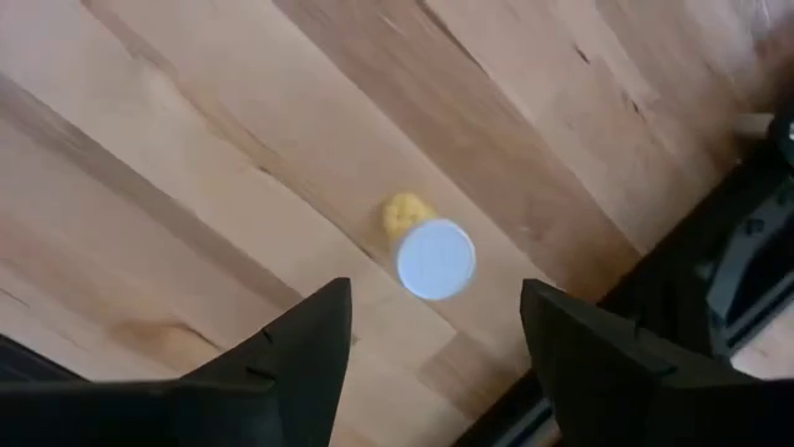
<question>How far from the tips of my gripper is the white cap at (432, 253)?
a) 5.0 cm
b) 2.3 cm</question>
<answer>b</answer>
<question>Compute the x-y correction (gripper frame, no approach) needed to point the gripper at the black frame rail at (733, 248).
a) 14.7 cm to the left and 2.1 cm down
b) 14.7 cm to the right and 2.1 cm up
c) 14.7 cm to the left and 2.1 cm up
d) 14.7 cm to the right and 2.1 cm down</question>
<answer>d</answer>
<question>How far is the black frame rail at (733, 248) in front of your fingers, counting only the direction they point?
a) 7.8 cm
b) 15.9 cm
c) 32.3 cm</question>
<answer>a</answer>
